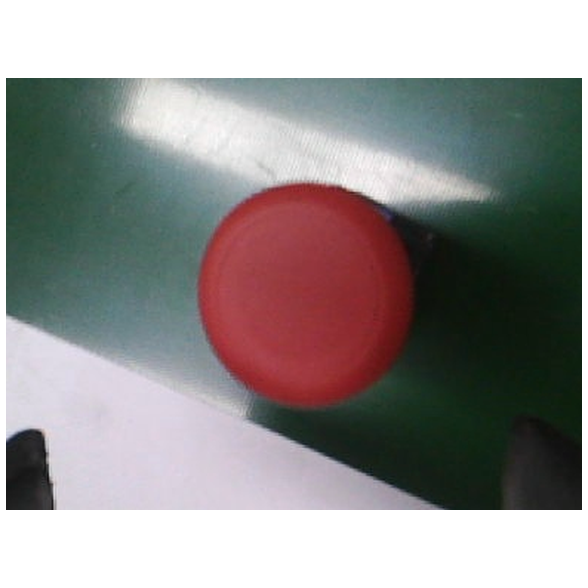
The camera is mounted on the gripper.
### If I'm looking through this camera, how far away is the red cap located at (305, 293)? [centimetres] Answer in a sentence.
It's about 11.2 centimeters away.

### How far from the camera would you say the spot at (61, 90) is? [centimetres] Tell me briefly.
21.2 centimeters from the camera.

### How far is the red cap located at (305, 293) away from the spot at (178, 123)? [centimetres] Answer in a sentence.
It comes to 11.0 centimeters.

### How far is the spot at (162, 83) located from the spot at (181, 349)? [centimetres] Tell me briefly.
roughly 7.6 centimeters

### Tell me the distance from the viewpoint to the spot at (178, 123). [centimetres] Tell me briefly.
20.5 centimeters or so.

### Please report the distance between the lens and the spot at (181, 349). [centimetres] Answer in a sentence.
It's 21.0 centimeters away.

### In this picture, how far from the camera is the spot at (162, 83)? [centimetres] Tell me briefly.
Estimated at 20.5 centimeters.

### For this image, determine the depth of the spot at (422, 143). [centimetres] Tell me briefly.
Roughly 19.1 centimeters.

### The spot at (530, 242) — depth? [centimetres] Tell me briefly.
About 18.8 centimeters from the camera.

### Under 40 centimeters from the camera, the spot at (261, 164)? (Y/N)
Y

